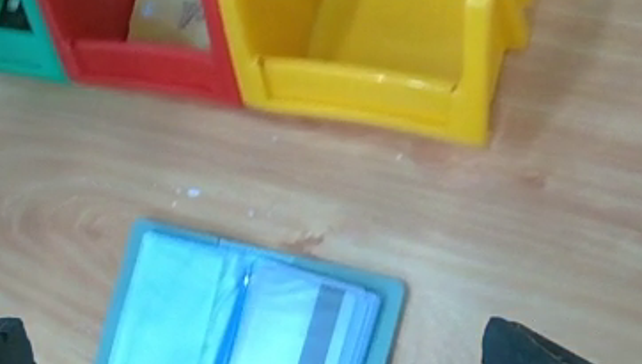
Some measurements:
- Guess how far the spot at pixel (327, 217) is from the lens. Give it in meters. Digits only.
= 0.376
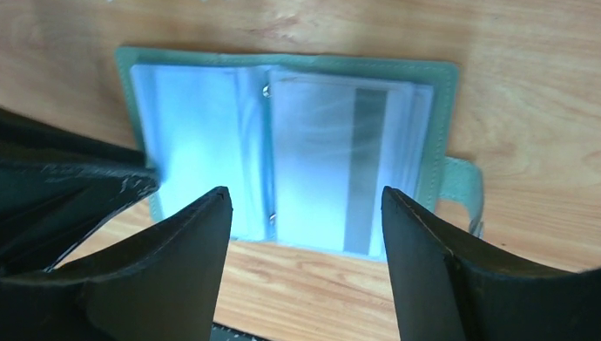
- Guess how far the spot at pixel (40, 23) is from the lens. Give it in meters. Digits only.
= 0.189
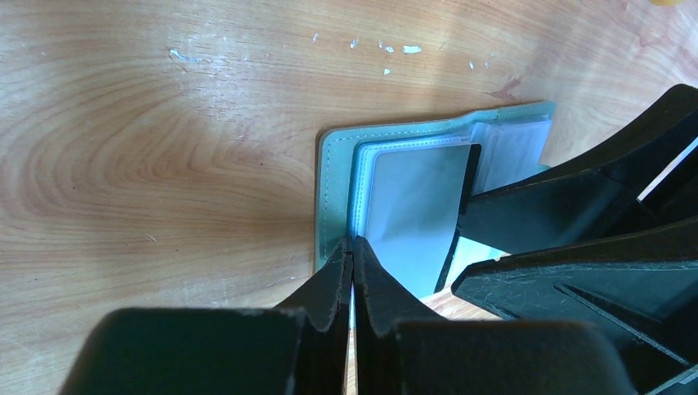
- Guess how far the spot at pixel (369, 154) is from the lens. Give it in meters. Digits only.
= 0.134
